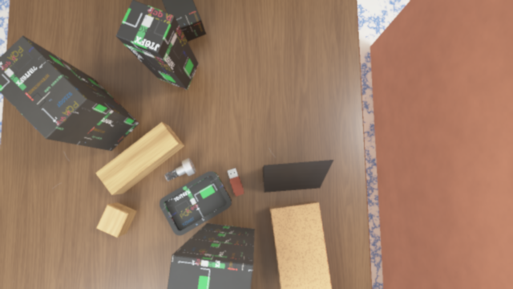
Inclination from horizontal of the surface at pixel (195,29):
90 degrees
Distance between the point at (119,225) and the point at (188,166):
11.6 cm
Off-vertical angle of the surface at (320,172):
19 degrees
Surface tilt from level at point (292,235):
0 degrees
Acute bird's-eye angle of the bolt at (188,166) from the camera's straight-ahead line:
65 degrees
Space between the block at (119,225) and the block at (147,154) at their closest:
1.4 cm
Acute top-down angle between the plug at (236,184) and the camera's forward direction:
19 degrees
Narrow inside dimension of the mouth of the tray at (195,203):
4.5 cm
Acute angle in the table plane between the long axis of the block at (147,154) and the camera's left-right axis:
38 degrees
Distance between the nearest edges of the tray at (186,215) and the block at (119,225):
3.6 cm
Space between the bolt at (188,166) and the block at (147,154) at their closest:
1.6 cm
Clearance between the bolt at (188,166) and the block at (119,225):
6.2 cm
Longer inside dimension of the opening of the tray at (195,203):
7.6 cm
